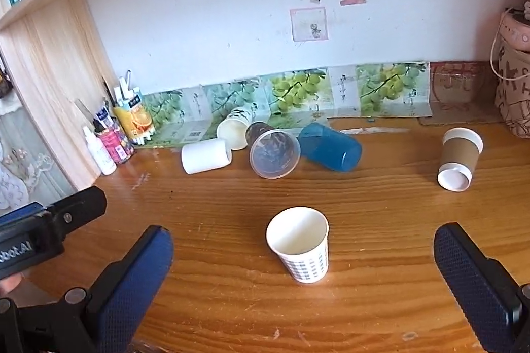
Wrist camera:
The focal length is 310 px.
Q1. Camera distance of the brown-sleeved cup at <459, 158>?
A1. It's roughly 0.43 metres from the lens.

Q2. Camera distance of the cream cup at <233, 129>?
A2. It's roughly 0.63 metres from the lens.

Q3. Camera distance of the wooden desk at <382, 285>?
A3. It's roughly 0.36 metres from the lens.

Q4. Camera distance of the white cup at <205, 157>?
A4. It's roughly 0.59 metres from the lens.

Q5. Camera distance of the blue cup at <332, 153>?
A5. It's roughly 0.52 metres from the lens.

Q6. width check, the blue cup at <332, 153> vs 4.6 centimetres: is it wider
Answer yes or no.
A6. Yes.

